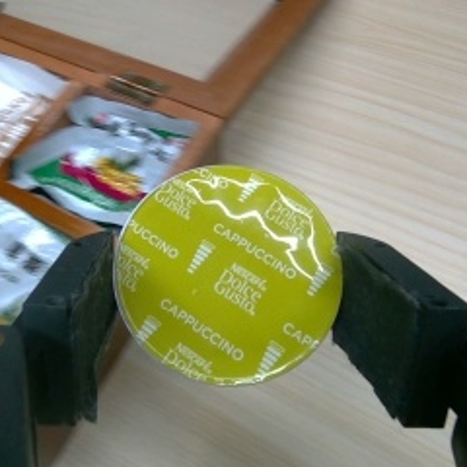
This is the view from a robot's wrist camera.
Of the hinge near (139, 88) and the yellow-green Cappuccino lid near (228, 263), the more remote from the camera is the hinge.
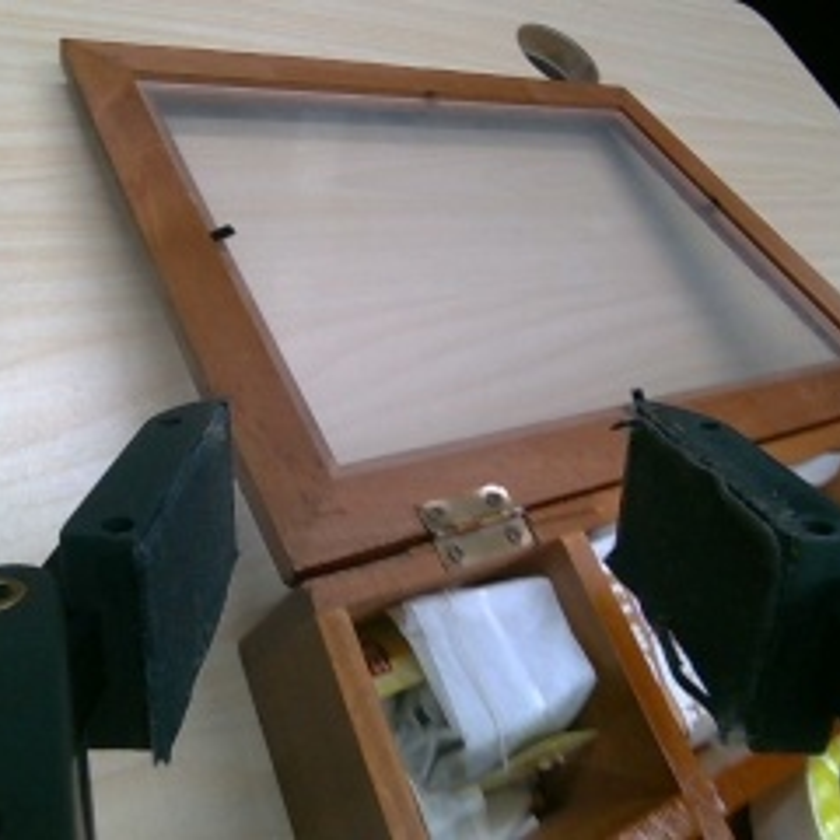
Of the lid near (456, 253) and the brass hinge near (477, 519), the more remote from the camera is the lid.
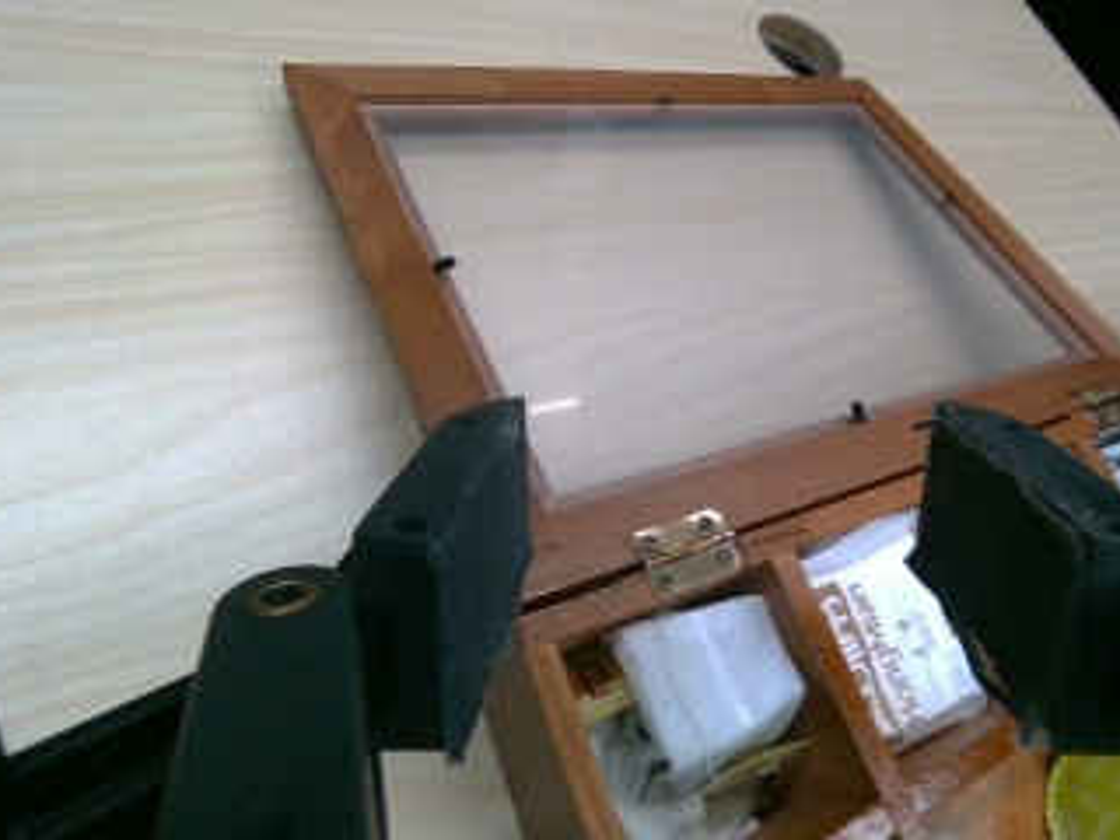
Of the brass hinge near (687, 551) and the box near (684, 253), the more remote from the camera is the box.
